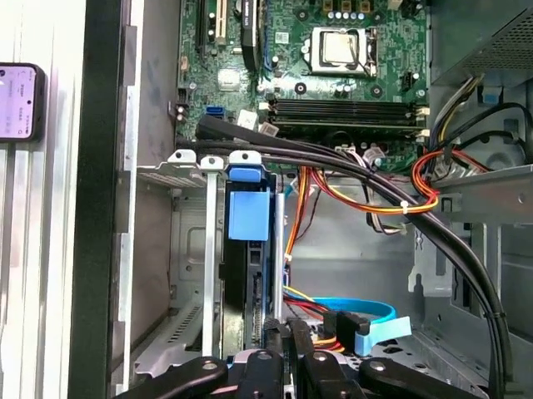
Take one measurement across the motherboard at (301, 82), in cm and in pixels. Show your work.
Physical size ≈ 24.5 cm
Opposite edges: (177, 82), (425, 82)
Size in pixels = 425 - 177 = 248 px
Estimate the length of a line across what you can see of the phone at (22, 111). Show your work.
Physical size ≈ 7.8 cm
Opposite edges: (22, 63), (22, 140)
Size in pixels = 140 - 63 = 77 px
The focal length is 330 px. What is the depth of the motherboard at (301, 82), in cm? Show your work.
Depth = focal length × physical size / size in pixels = 330 × 24.5 / 248 = 32.6 cm
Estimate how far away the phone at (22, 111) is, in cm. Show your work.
Depth = focal length × physical size / size in pixels = 330 × 7.8 / 77 = 33.4 cm
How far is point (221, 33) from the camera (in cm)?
30.7
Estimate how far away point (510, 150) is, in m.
0.33
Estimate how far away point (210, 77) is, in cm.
32.1
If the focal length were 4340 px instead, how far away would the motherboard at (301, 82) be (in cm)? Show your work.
Depth = focal length × physical size / size in pixels = 4340 × 24.5 / 248 = 428.8 cm
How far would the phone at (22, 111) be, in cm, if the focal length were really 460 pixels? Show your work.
Depth = focal length × physical size / size in pixels = 460 × 7.8 / 77 = 46.6 cm
